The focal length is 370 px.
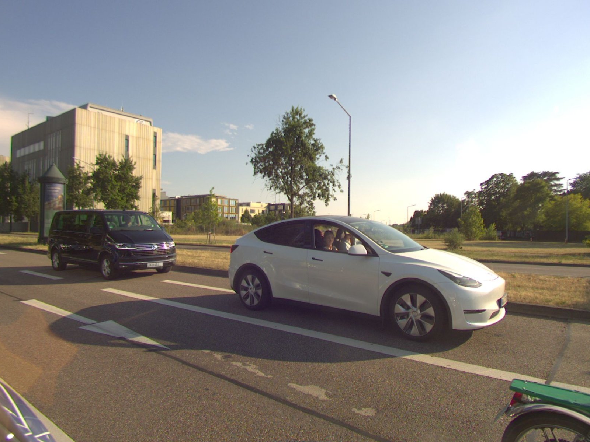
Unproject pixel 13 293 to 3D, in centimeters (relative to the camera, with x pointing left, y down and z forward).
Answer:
(622, 155, 829)

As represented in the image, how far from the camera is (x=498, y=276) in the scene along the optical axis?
184 inches

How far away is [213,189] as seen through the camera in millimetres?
35422

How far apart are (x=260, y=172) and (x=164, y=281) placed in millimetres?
21622

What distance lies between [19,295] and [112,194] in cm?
4174

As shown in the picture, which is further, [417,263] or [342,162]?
[342,162]

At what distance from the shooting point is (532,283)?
8323 mm

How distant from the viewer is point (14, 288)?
352 inches

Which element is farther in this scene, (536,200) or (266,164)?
(536,200)

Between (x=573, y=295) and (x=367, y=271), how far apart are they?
482cm

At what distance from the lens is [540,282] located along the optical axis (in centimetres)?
862

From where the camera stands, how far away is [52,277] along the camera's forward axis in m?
10.8

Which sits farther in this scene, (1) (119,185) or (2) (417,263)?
(1) (119,185)

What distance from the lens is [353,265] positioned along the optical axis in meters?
5.14

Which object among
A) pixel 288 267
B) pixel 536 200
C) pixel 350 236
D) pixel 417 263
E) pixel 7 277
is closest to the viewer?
pixel 417 263

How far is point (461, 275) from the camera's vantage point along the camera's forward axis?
4439 mm

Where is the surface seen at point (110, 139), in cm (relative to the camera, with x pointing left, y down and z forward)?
(3773, -1624, 7636)

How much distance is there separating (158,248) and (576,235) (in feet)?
253

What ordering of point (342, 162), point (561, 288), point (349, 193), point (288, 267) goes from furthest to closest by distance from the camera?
point (342, 162) > point (349, 193) > point (561, 288) > point (288, 267)

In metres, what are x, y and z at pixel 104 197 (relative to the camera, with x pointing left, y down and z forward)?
(23.06, -2.72, 45.05)

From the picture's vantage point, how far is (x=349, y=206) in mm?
25814

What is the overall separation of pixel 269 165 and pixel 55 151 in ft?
224

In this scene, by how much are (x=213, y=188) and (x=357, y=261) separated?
3162 centimetres
